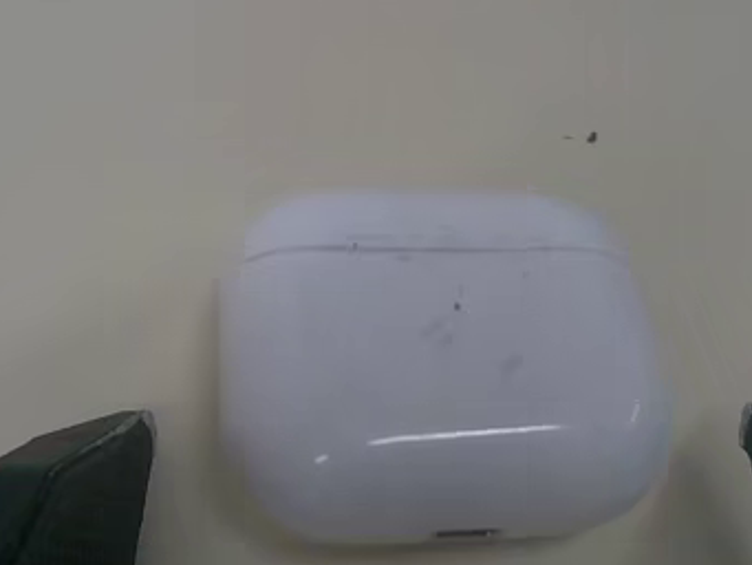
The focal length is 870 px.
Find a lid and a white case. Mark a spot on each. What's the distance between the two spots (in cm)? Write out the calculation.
Lid: at (353, 221), depth ≈ 9.9 cm
White case: at (442, 365), depth ≈ 9.0 cm
Difference in the image plane ≈ 1.9 cm
Depth difference = 9.9 − 9.0 = 0.9 cm
Distance = √(difference in the image plane² + depth difference²) = √(1.9² + 0.9²) = 2.1 cm
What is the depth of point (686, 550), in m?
0.10
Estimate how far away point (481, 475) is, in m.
0.09
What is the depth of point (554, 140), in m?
0.14
